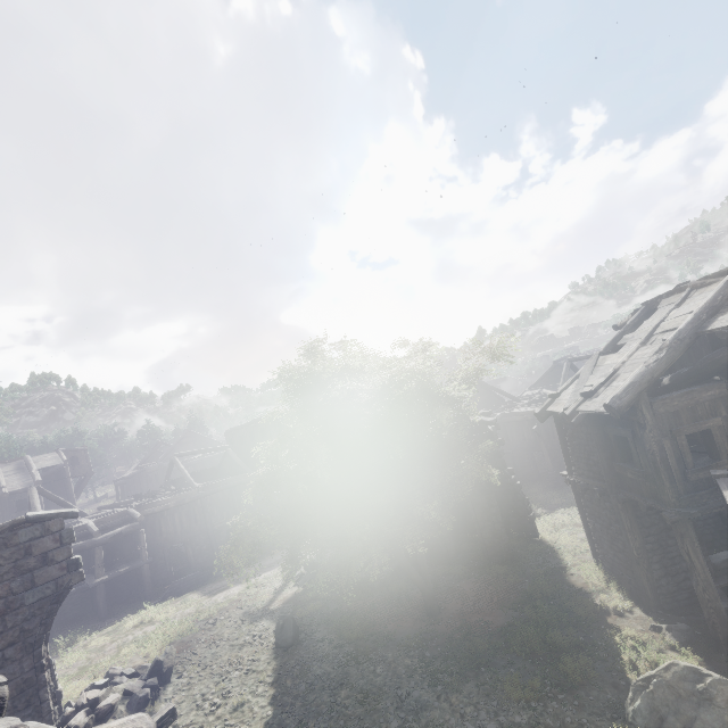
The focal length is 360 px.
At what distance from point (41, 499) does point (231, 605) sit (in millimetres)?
25294

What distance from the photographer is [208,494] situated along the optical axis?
1129 inches

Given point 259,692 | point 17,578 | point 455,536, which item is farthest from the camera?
point 455,536

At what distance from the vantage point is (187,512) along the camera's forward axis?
89.7ft

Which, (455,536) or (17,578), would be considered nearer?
(17,578)

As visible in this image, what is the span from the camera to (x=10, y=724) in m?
3.41

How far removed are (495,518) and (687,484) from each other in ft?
28.4

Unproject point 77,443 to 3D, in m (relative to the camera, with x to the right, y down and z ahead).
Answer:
(-41.58, 11.49, 52.91)

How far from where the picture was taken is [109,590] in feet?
75.6

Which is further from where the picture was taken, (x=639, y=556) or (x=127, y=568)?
(x=127, y=568)

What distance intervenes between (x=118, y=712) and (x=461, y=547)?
1523cm

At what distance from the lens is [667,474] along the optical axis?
9.92 m

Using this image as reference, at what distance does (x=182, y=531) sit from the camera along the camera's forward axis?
2670 centimetres

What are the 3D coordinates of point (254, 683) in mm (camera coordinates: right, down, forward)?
(-3656, 10628, 12125)

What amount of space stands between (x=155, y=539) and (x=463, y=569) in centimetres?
2121

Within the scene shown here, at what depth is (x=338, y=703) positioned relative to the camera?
1048 cm

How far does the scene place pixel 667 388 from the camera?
1199 centimetres

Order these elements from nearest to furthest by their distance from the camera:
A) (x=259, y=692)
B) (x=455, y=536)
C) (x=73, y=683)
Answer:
1. (x=259, y=692)
2. (x=73, y=683)
3. (x=455, y=536)

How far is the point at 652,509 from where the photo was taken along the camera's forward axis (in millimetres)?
10742

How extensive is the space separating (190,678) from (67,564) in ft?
20.3

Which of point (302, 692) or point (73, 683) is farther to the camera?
point (73, 683)

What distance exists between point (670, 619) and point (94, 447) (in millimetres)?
65340

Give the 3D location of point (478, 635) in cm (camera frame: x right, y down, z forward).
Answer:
(379, 900, 1208)
